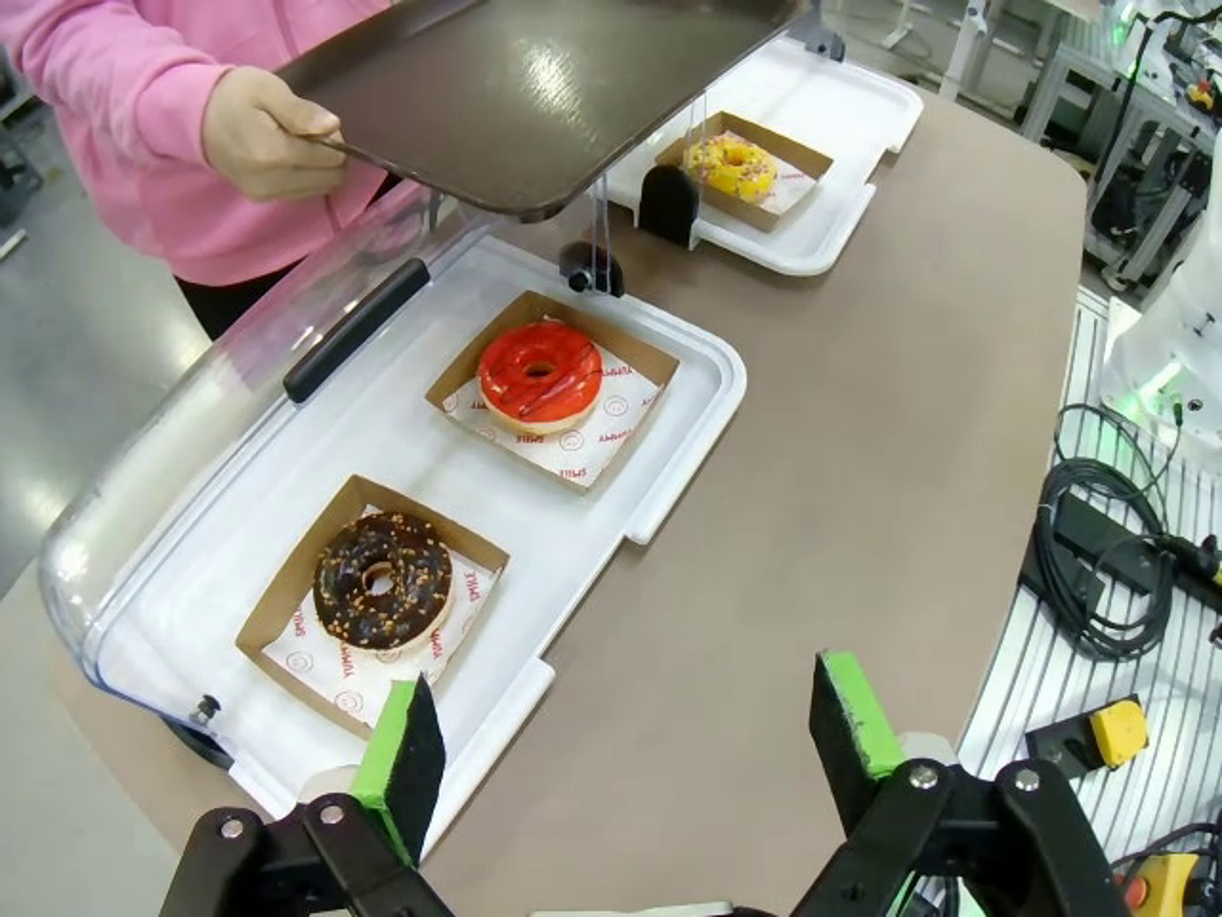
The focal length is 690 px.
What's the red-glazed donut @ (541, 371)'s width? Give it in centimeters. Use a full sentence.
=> The width of the red-glazed donut @ (541, 371) is 8.8 centimetres.
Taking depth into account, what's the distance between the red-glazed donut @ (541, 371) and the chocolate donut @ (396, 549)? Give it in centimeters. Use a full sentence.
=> The direct distance between the red-glazed donut @ (541, 371) and the chocolate donut @ (396, 549) works out to 17.0 centimetres.
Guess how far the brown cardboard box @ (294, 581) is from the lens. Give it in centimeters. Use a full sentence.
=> Measured from the camera, the brown cardboard box @ (294, 581) is 41.9 centimetres away.
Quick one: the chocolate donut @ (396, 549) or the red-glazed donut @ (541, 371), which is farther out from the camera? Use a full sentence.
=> For the red-glazed donut @ (541, 371) versus the chocolate donut @ (396, 549), the deeper object is the red-glazed donut.
